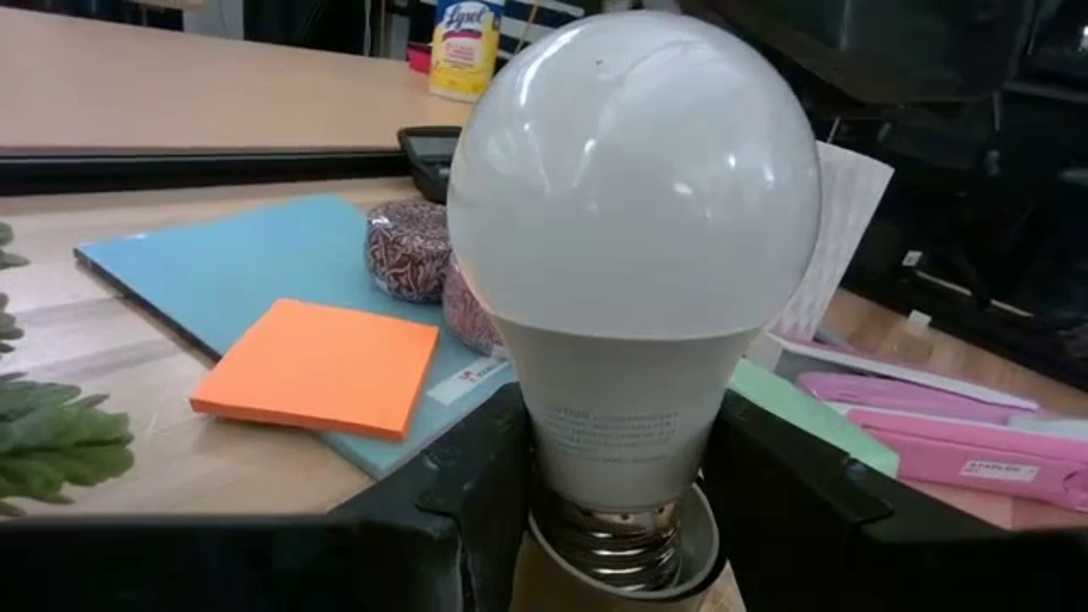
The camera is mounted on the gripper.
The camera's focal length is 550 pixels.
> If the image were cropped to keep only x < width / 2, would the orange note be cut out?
no
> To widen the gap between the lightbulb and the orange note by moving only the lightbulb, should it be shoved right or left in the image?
right
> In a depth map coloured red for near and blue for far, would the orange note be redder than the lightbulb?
no
